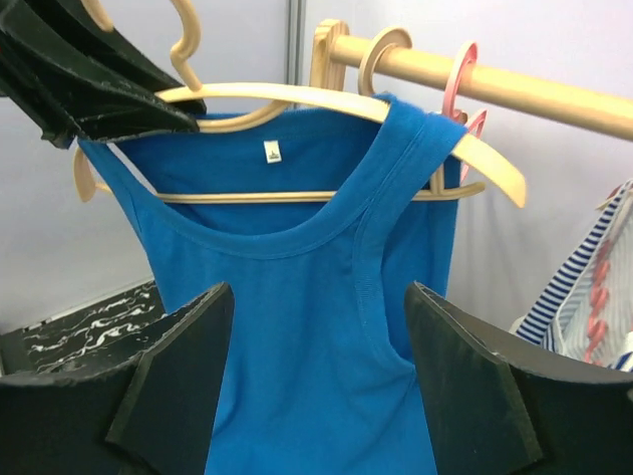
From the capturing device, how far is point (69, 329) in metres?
0.775

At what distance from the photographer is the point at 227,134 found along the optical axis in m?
0.292

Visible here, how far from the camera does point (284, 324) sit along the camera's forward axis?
1.197 feet

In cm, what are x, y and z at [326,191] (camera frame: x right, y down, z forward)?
(0.8, -3.6, 30.9)

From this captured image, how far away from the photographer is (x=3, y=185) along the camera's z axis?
0.678 meters

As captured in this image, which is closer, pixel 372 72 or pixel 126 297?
pixel 372 72

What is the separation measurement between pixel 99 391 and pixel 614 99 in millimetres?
369

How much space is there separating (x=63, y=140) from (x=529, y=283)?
676 mm

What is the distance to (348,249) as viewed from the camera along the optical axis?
1.006ft

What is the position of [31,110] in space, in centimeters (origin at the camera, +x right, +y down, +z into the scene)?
(-18.5, -8.2, 25.5)

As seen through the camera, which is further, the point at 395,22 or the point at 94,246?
the point at 94,246

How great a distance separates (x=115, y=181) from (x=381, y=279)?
0.779ft

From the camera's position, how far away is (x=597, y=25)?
0.470 meters

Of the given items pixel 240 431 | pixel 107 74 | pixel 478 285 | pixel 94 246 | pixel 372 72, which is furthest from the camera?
pixel 94 246

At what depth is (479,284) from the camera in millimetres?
738

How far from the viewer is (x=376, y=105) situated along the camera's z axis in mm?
238

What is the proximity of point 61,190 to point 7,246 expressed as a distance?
143 millimetres

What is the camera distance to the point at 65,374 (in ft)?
0.223

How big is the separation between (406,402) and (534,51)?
0.490 meters

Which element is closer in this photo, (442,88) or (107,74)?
(107,74)

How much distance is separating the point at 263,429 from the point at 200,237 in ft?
0.810

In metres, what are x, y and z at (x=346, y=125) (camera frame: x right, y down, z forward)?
(0.021, -0.078, 0.274)

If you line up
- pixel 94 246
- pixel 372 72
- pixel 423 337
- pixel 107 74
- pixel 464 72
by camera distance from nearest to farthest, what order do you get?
pixel 423 337, pixel 107 74, pixel 464 72, pixel 372 72, pixel 94 246
